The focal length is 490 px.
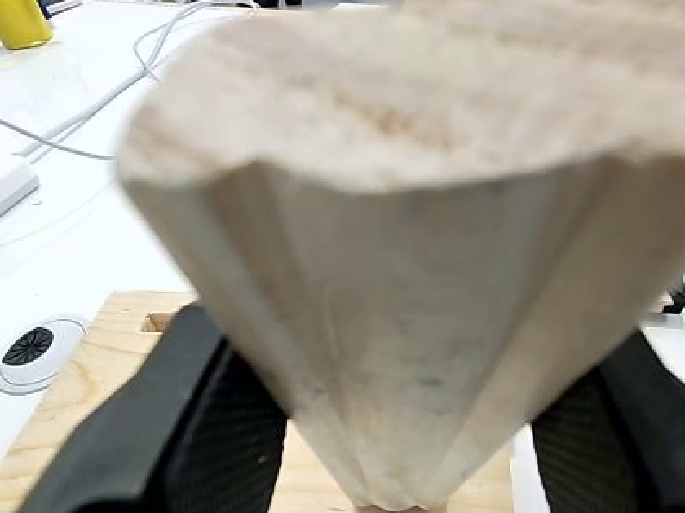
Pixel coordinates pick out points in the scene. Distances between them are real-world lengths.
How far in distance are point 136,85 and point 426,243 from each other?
0.666 m

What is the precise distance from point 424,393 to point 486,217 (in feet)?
0.112

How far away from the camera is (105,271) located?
383 millimetres

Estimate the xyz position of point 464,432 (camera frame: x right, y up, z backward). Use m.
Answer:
(0.019, -0.028, -0.077)

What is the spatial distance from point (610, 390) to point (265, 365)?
4.4cm

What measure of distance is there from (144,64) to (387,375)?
2.318 feet

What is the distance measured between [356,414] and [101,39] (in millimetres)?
832

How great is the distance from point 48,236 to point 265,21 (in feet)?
1.431

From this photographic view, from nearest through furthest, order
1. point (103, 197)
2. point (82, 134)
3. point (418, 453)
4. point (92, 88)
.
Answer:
point (418, 453) < point (103, 197) < point (82, 134) < point (92, 88)

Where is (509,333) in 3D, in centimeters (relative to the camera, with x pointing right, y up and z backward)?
(1.9, -0.9, -5.3)

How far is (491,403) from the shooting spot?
0.220 ft

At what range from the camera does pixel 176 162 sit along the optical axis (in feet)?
0.141

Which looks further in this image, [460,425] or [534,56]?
[460,425]

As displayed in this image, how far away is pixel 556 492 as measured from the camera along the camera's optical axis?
70 mm

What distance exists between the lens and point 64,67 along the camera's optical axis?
27.40 inches

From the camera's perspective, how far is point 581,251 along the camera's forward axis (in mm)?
42

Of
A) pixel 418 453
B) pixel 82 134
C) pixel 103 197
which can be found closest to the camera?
pixel 418 453

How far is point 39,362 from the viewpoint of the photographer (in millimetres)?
327

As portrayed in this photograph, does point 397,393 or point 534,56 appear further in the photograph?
point 397,393

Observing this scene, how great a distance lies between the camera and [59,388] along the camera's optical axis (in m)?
0.241

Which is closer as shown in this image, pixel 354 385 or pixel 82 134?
pixel 354 385

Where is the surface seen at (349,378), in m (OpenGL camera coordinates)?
(0.001, -0.016, -0.065)

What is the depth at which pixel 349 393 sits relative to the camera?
69 millimetres
